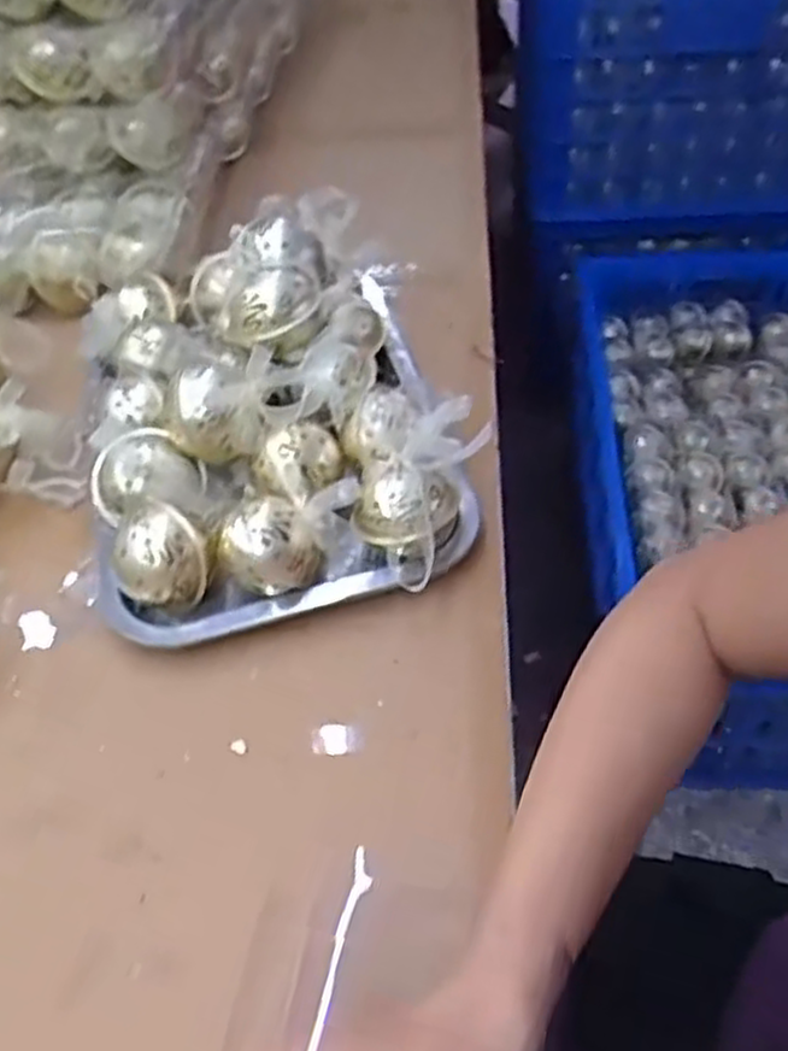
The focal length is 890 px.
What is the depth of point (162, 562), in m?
0.45
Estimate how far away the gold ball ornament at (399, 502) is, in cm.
47.8
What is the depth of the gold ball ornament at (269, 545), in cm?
46.9
